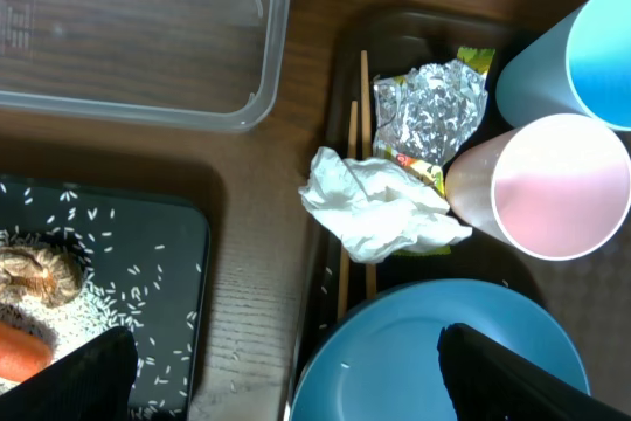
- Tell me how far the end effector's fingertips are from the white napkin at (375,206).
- approx. 164 millimeters
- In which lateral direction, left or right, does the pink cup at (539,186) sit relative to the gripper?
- right
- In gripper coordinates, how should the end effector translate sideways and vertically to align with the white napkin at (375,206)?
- 56 millimeters to the right, then 33 millimeters down
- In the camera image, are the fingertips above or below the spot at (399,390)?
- above
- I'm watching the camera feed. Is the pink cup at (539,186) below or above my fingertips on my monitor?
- above
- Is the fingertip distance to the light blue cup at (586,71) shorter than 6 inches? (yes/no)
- no
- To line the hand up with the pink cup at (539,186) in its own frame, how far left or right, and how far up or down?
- 162 millimeters to the right, then 21 millimeters down
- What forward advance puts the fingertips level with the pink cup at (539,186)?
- approx. 156 millimeters
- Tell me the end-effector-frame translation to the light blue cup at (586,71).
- 198 millimeters to the right, then 45 millimeters up, then 195 millimeters forward
